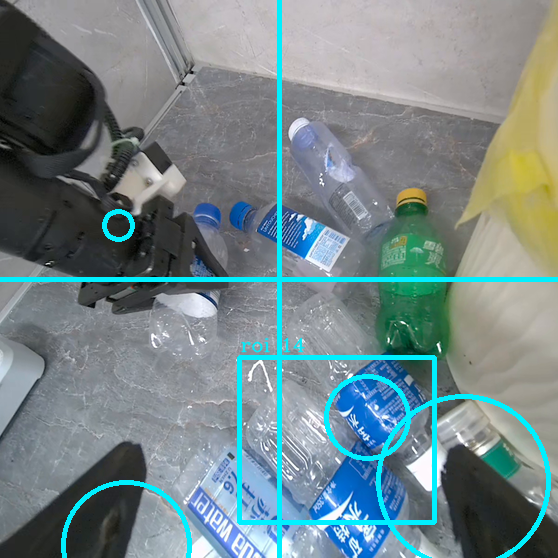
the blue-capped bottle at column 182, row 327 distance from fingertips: 29.6 cm
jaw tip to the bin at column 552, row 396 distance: 13.1 cm
